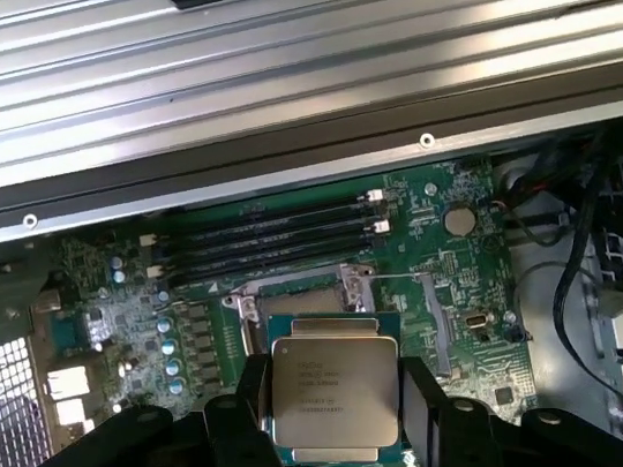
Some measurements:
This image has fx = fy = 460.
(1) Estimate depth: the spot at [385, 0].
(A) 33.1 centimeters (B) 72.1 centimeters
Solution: (A)
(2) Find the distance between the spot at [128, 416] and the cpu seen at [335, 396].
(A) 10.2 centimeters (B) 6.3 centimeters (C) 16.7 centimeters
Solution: (B)
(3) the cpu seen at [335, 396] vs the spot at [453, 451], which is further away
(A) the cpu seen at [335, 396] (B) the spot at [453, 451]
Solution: (A)
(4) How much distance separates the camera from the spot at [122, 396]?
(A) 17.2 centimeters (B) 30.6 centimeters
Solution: (B)
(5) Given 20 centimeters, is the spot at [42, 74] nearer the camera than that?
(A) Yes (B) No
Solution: (B)
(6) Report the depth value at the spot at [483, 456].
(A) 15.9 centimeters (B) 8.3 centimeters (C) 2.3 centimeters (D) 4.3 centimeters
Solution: (B)
